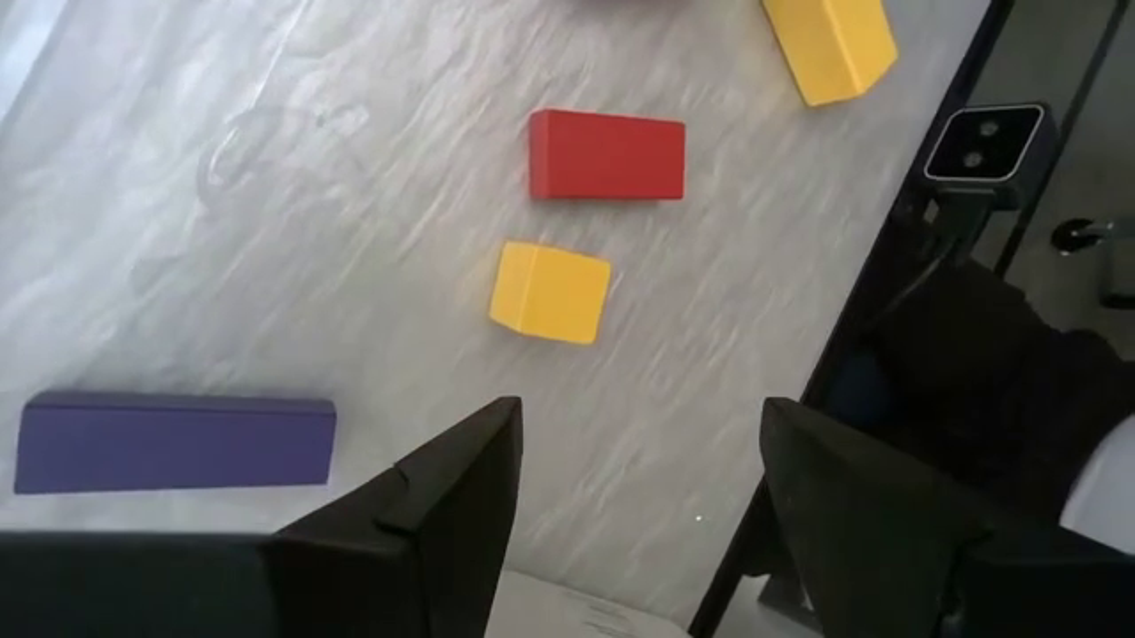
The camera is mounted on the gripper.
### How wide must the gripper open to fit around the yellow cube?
0.040 m.

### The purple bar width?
0.026 m.

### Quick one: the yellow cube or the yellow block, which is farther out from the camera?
The yellow block.

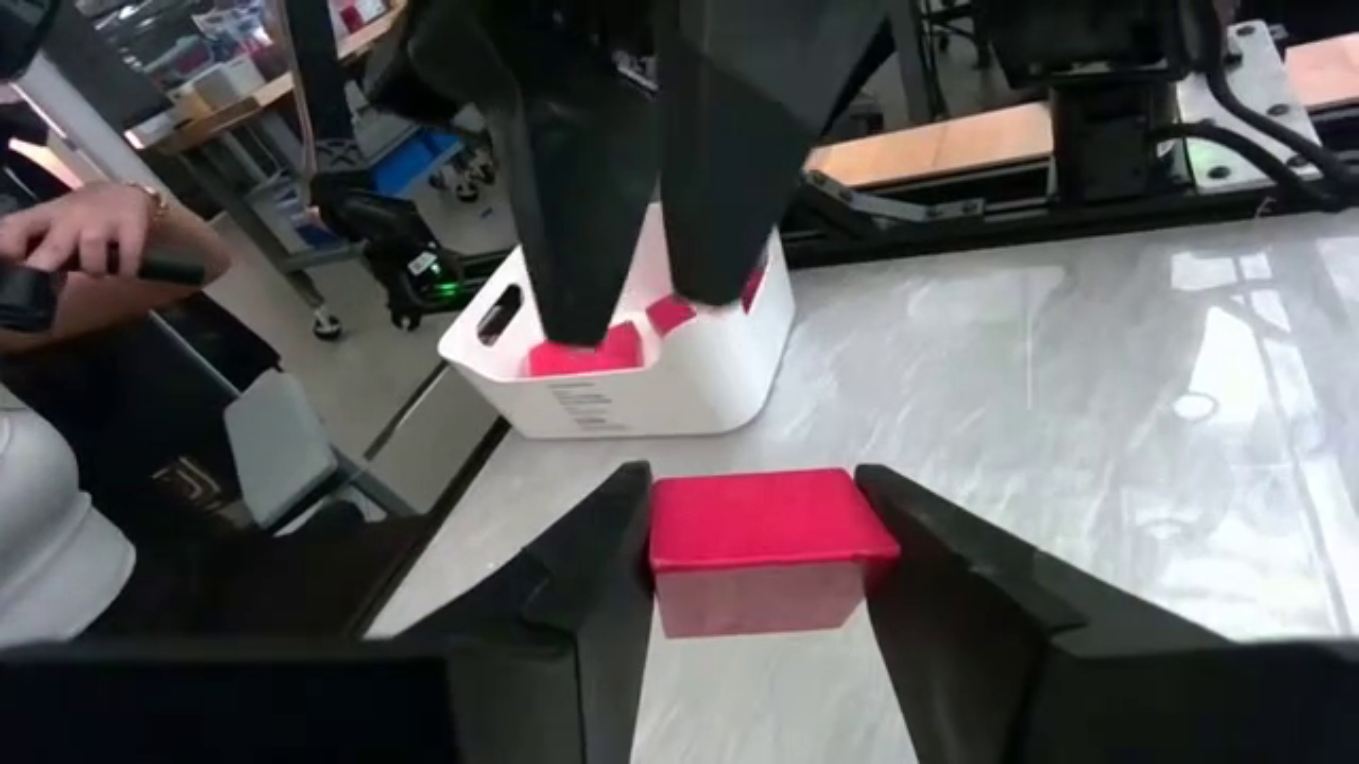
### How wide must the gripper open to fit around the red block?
0.031 m.

